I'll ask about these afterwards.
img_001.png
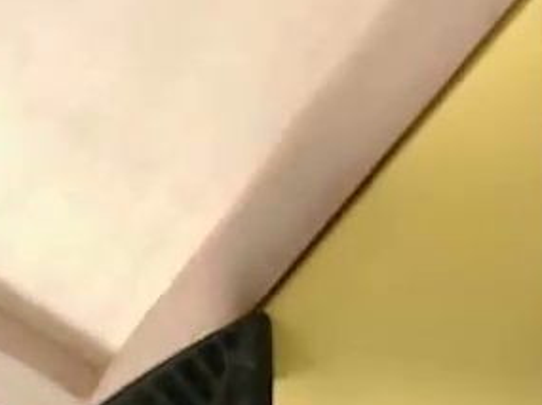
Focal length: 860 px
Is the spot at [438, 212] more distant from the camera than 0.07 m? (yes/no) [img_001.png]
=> Yes
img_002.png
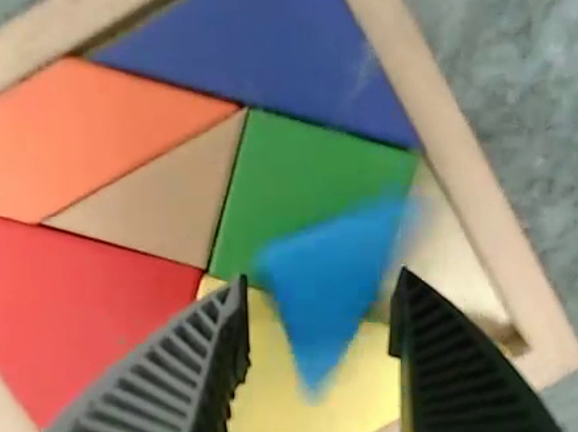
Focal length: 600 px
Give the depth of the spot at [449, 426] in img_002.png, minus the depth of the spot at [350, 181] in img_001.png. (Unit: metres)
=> -0.025 m
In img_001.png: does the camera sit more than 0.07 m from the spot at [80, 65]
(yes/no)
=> Yes
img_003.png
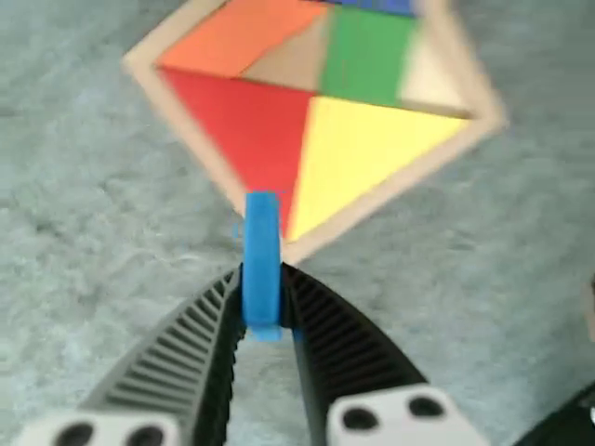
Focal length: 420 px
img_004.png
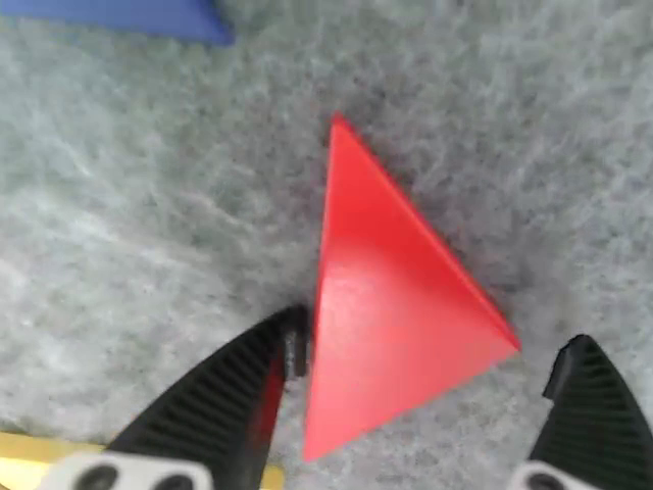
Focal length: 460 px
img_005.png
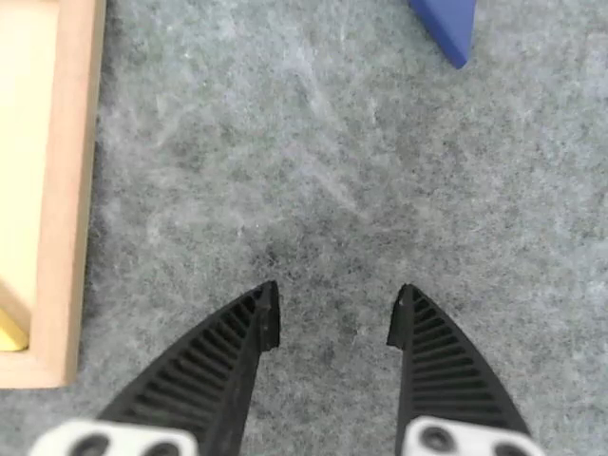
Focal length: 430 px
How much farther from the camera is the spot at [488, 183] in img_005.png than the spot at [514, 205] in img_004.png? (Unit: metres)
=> 0.048 m
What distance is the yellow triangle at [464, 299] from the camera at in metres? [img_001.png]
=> 0.117 m
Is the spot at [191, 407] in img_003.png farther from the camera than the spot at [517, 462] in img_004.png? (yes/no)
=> No
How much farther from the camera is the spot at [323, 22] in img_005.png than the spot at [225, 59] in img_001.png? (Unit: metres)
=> 0.031 m
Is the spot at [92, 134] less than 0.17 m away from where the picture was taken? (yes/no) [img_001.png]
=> Yes
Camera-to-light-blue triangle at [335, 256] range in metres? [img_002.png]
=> 0.124 m
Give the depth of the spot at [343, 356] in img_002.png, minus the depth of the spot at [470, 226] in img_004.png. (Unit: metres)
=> 0.025 m
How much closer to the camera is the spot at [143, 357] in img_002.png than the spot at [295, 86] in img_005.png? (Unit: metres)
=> 0.041 m
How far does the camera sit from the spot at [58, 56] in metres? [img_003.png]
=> 0.194 m
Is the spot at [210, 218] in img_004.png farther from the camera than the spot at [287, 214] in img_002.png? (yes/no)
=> No
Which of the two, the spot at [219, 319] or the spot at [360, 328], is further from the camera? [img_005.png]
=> The spot at [360, 328]
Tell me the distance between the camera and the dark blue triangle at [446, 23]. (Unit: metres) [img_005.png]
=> 0.141 m
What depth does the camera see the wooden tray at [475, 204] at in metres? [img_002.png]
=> 0.124 m
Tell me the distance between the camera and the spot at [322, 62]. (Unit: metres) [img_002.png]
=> 0.119 m
